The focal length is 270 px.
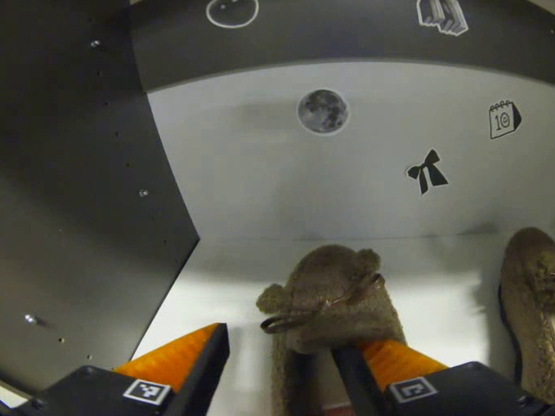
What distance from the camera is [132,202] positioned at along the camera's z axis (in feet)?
0.66

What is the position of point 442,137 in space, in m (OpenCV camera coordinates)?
(0.147, -0.071, 0.191)

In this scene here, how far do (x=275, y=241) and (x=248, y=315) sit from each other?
0.353 feet

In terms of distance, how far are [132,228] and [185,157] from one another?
0.10 metres

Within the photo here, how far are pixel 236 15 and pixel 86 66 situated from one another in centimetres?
12.5

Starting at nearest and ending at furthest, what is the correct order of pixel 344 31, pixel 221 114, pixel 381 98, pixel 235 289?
pixel 344 31 → pixel 381 98 → pixel 221 114 → pixel 235 289

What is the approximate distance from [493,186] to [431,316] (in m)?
0.17

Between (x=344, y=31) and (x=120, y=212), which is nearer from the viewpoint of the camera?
(x=344, y=31)

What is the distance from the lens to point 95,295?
0.15m

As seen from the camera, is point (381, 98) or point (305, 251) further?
point (305, 251)

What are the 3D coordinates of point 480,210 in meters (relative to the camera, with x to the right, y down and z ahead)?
(0.227, 0.004, 0.228)

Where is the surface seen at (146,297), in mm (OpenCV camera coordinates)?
(-121, 95, 208)

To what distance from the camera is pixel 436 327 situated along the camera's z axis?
0.17 meters

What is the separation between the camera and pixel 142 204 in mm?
214

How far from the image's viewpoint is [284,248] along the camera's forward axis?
0.29 metres

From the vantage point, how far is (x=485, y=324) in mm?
154

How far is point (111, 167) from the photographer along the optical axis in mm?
173

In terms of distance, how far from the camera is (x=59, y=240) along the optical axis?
0.399ft

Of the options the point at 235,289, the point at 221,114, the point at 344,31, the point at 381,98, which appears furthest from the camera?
the point at 235,289

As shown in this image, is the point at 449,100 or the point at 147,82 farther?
the point at 147,82

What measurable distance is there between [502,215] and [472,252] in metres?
0.07

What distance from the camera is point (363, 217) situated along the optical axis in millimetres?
260

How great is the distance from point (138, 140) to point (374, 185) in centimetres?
22.4
